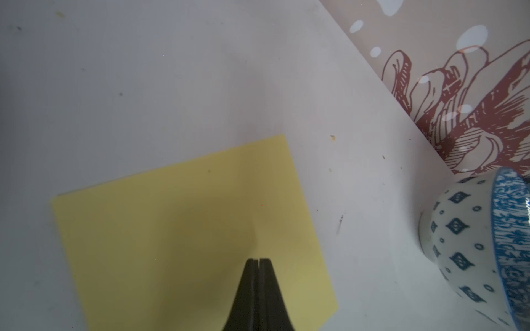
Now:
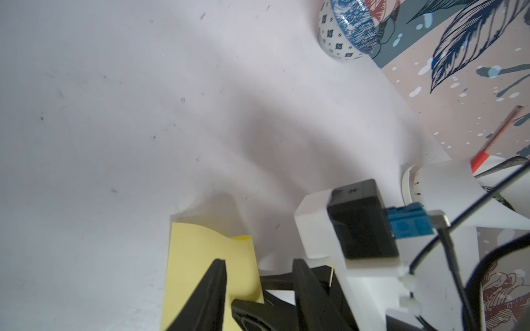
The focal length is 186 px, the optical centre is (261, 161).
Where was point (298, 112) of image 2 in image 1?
out of view
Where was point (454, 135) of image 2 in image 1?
out of view
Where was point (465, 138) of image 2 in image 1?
out of view
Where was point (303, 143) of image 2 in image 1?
out of view
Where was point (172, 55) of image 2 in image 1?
out of view
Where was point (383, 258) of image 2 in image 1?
moved
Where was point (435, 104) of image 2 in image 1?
out of view
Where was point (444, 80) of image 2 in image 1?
out of view
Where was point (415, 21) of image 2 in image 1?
out of view
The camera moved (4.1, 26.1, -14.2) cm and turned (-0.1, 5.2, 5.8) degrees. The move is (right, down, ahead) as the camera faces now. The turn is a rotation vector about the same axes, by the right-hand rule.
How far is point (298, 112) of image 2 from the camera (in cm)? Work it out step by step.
Match in image 1: out of view, so can't triangulate
Estimated depth ≈ 27.5 cm
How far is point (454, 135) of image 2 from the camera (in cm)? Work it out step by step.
Match in image 1: out of view, so can't triangulate
Estimated depth ≈ 54.6 cm
